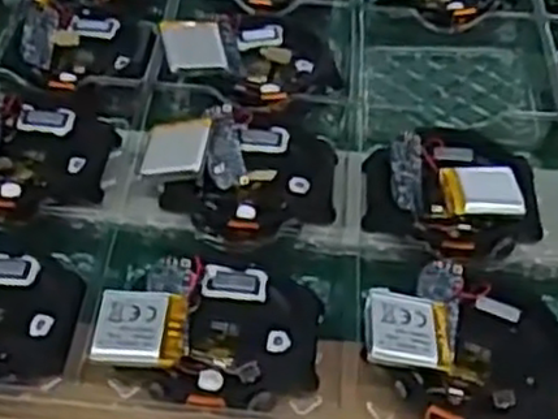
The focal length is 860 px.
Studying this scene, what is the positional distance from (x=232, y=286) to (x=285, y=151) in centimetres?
6.0

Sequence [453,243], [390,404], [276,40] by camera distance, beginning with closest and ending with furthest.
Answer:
[390,404] → [453,243] → [276,40]

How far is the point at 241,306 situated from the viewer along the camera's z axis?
245 millimetres

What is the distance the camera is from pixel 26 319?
240 mm

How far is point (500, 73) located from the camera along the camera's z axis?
1.070ft

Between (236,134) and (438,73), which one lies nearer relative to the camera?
(236,134)

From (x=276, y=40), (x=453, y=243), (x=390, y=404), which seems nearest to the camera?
(x=390, y=404)

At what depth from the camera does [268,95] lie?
0.30 metres

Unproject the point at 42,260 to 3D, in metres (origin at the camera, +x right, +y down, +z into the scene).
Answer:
(-0.070, 0.015, 0.253)

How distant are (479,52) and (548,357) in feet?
0.46

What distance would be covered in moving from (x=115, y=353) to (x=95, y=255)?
0.05 meters

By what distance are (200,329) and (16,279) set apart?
5.6cm

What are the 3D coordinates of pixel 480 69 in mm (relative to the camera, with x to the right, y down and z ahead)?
(77, -53, 329)

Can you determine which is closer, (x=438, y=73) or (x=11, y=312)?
(x=11, y=312)

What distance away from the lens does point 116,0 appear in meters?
0.33

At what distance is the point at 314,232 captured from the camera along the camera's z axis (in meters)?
0.27

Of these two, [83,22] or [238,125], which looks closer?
[238,125]

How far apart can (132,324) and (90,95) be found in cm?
10.5

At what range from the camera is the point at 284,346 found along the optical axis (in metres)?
0.24

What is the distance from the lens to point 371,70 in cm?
32.8

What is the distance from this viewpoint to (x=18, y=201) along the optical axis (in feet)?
0.86

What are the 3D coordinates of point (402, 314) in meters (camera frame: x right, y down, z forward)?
(0.033, 0.028, 0.231)

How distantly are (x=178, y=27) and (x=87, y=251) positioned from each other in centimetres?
9.3
